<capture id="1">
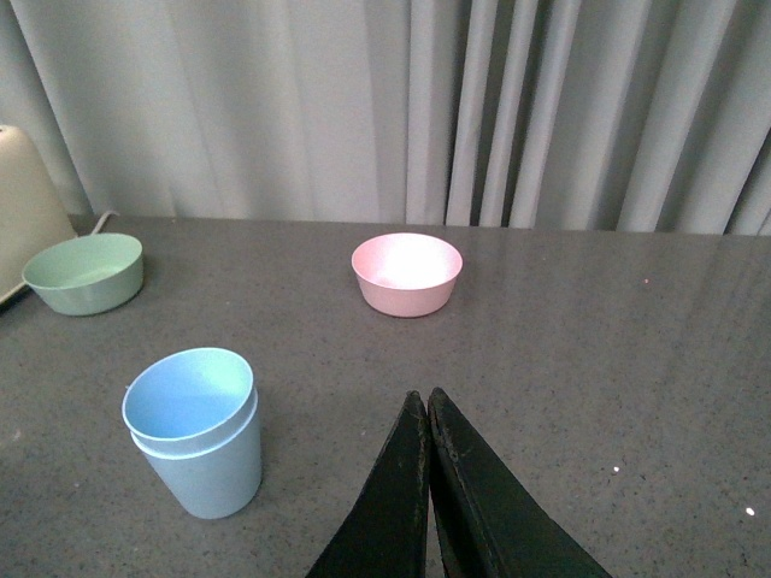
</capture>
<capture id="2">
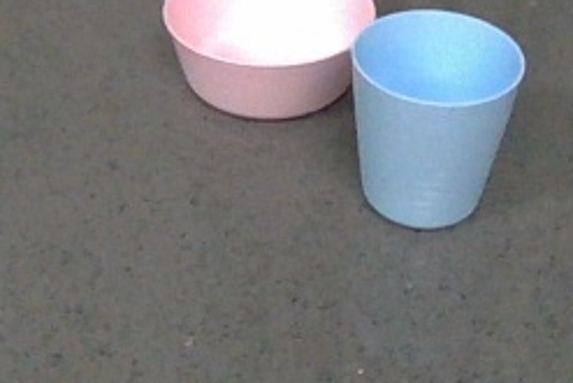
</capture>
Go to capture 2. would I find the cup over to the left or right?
right

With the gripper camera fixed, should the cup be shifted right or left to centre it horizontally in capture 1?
right

